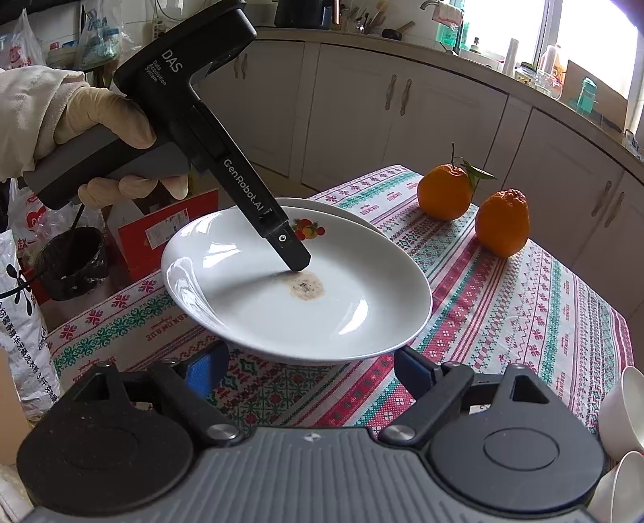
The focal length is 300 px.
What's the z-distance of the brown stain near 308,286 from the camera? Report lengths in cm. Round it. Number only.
19
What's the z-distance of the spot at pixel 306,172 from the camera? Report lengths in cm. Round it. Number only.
134
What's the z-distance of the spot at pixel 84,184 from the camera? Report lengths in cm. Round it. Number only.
16
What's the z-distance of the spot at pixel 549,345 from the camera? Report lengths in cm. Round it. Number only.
25
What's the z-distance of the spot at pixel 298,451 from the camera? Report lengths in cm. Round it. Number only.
5
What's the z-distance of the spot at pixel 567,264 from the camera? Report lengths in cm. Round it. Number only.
78
